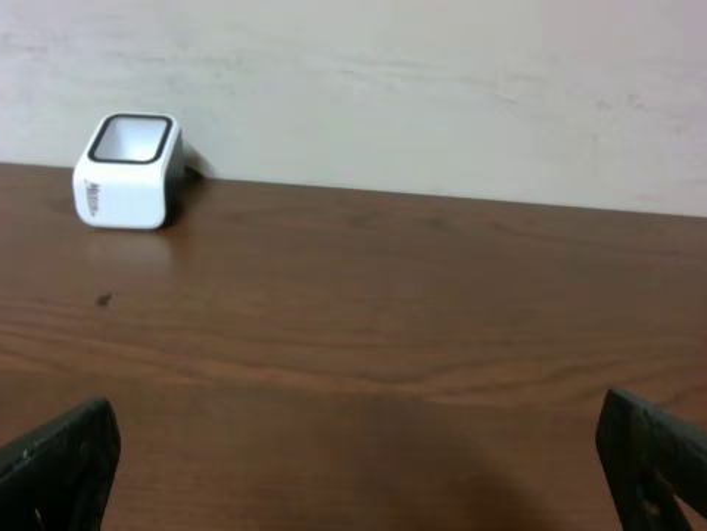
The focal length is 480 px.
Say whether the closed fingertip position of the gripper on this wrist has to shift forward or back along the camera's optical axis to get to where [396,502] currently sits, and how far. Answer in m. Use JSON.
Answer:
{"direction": "forward", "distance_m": 0.162}

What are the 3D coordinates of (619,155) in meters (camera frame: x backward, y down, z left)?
(-0.581, -0.134, -0.324)

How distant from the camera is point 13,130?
0.59m

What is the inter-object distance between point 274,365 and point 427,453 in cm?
12.1

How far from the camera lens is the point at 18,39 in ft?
1.74

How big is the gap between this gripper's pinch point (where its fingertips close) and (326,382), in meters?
0.24

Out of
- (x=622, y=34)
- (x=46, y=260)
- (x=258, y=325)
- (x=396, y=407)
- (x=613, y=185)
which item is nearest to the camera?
(x=396, y=407)

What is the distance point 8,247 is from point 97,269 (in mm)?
100

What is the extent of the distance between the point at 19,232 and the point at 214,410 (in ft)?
1.04

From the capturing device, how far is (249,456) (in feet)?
0.90

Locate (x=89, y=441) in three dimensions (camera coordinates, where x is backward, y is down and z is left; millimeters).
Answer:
(-82, 31, 46)

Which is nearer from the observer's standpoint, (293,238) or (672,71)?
(293,238)

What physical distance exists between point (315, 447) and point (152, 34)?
1.582 ft

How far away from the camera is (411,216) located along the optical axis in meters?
0.56

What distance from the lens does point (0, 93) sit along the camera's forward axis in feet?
1.85

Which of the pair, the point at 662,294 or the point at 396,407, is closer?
the point at 396,407

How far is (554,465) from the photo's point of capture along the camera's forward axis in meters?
0.28

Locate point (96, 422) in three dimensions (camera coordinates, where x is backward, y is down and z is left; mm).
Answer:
(-86, 28, 47)

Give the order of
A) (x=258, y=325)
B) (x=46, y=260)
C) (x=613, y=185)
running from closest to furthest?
(x=258, y=325) < (x=46, y=260) < (x=613, y=185)

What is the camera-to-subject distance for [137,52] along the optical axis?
535 mm

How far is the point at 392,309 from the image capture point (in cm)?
40.5

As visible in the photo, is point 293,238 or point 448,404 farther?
point 293,238

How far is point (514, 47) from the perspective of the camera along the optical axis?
1.716ft

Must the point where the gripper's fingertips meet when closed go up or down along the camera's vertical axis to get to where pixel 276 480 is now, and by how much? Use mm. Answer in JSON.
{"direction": "down", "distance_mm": 84}

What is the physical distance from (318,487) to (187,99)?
0.47 meters

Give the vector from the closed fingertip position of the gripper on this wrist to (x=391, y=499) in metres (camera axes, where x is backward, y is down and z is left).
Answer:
(-0.164, 0.092, -0.021)

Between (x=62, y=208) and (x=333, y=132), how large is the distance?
1.035 ft
